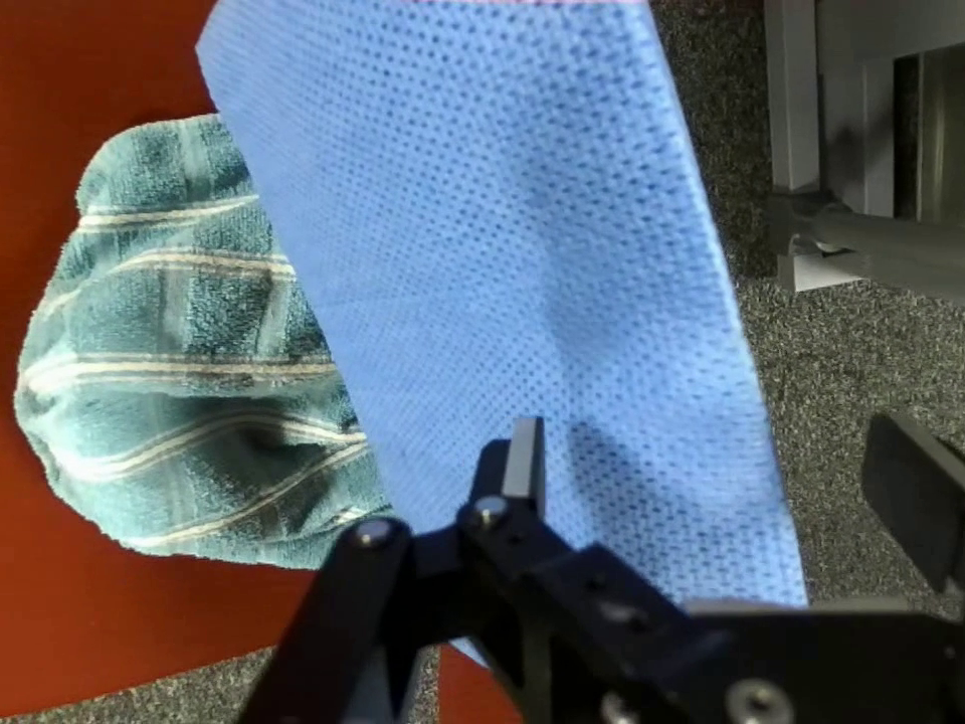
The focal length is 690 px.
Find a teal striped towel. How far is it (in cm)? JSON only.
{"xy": [176, 373], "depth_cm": 35.5}
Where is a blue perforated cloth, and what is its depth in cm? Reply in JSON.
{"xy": [497, 252], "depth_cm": 16.8}
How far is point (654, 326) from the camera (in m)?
0.14
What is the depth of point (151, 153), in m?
0.38
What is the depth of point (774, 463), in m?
0.15
